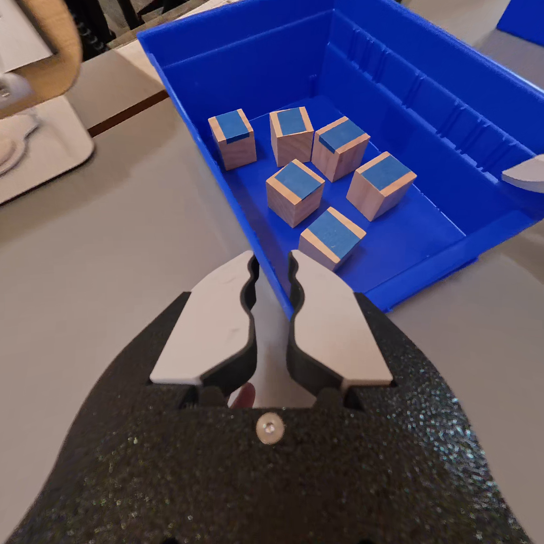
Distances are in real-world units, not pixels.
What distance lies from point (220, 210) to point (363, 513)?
25.1 centimetres

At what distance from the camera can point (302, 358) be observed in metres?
0.069

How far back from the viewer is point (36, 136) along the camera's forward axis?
0.306 meters

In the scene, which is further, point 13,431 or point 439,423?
point 13,431

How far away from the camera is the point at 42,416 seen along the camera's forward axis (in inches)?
7.33

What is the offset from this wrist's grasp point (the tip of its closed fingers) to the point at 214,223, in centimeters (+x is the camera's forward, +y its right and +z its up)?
(10.4, -6.2, 4.2)

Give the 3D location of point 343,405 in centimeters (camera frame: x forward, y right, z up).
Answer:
(6.4, 2.0, -3.7)

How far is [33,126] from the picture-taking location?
0.307 metres

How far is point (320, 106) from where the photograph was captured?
299mm

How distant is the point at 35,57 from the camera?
0.187m

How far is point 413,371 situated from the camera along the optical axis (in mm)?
64

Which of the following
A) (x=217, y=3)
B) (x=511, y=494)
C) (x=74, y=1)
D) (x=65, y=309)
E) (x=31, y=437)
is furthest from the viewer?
(x=74, y=1)

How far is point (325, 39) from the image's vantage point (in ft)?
0.862

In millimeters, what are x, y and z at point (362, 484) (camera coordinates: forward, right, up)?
(41, 16, -39)

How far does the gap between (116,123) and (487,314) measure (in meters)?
0.483

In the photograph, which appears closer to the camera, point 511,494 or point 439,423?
point 439,423

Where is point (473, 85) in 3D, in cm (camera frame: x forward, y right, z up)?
(17.6, 15.5, 14.3)

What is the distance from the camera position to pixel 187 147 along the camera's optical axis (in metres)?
0.291

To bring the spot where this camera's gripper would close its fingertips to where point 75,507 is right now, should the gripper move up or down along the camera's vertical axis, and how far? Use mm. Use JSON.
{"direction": "down", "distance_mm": 51}

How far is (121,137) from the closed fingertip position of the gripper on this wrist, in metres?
0.307

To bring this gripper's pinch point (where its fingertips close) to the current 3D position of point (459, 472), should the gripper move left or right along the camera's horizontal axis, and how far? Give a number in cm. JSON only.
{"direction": "right", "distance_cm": 3.8}

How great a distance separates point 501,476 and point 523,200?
198 mm

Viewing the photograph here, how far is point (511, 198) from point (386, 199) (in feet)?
0.296

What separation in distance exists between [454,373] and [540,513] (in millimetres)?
89

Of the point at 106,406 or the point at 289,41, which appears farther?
the point at 289,41

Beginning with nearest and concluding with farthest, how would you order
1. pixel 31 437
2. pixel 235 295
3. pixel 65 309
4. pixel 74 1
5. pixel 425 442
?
1. pixel 425 442
2. pixel 235 295
3. pixel 31 437
4. pixel 65 309
5. pixel 74 1

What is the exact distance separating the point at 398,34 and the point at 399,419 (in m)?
0.301
